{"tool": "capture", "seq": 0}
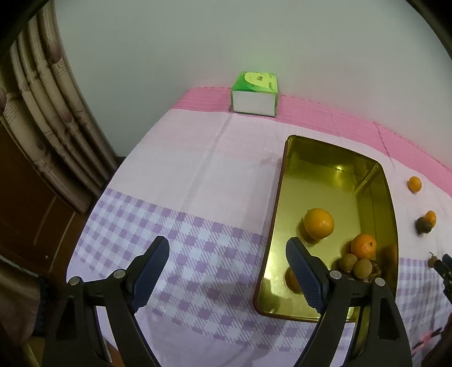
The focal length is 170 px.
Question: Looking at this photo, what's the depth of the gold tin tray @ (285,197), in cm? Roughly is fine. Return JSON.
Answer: {"value_cm": 23}

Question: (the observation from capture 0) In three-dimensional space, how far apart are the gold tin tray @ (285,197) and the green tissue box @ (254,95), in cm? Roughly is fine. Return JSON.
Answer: {"value_cm": 22}

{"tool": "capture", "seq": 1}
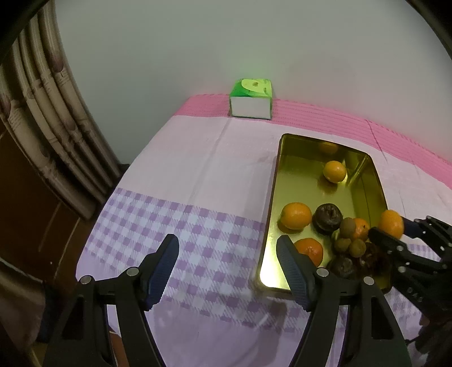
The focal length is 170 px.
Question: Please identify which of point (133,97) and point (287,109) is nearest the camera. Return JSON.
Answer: {"value": "point (287,109)"}

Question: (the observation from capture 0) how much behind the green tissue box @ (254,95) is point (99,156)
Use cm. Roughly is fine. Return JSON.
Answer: {"value_cm": 52}

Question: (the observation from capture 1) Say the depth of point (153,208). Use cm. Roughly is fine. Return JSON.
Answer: {"value_cm": 26}

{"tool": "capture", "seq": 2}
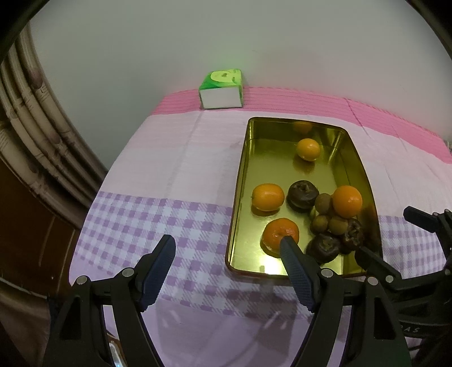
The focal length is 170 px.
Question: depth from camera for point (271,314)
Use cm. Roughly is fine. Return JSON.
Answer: {"value_cm": 15}

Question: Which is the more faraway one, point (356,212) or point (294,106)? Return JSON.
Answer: {"value": "point (294,106)"}

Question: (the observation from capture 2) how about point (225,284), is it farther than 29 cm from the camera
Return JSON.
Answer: {"value": false}

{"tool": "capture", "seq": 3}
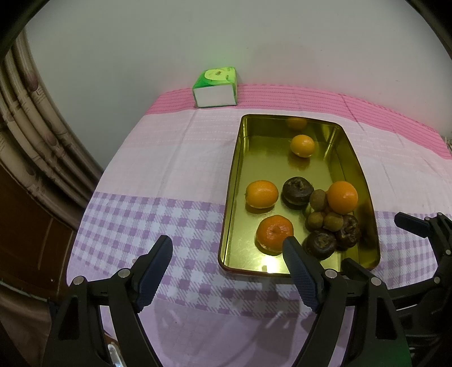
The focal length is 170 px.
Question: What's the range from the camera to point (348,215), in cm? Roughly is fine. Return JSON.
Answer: {"value_cm": 18}

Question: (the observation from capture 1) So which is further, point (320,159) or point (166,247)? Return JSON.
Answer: {"value": "point (320,159)"}

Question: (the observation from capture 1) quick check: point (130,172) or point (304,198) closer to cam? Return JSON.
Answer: {"value": "point (304,198)"}

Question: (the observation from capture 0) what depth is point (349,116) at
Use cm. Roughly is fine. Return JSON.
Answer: {"value_cm": 35}

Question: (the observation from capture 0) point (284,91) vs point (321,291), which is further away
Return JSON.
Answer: {"value": "point (284,91)"}

